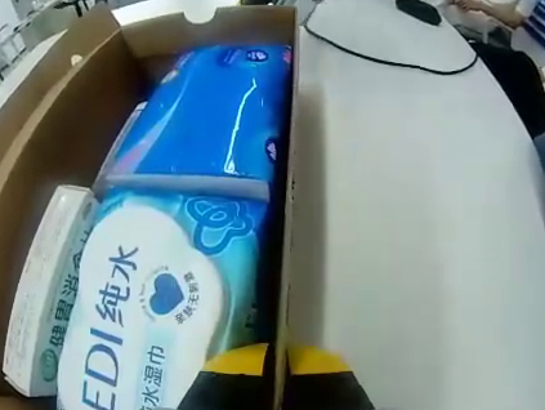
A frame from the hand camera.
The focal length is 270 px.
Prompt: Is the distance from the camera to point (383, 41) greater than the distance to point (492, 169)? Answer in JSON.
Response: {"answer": true}

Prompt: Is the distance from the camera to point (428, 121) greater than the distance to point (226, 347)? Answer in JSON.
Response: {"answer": true}

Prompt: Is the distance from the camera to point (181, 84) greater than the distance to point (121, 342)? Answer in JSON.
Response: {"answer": true}

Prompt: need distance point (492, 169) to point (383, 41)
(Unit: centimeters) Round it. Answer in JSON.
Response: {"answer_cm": 23}

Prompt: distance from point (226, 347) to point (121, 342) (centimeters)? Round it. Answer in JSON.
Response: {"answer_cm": 4}

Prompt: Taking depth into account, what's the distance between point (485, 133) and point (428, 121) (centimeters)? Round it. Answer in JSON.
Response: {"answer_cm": 8}

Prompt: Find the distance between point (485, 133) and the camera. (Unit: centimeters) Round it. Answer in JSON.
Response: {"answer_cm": 22}

